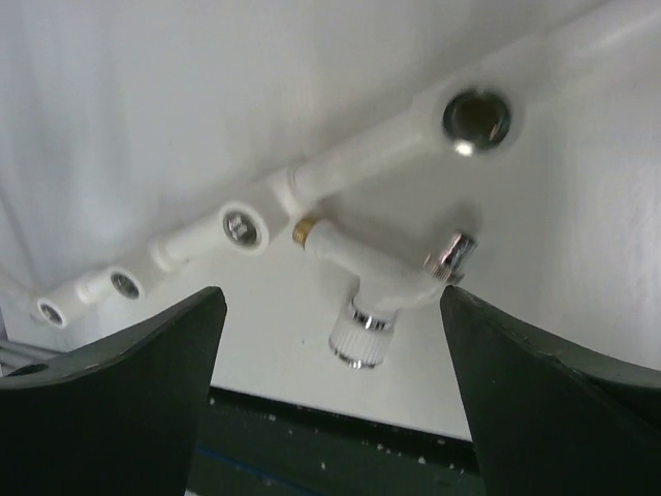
Find the depth of point 541,158.
0.205 metres
In the actual world, point 322,448 is how far from point 35,237?
0.485 metres
Is point 219,257 nearer the camera than point 571,455, or is it the reverse?
point 571,455
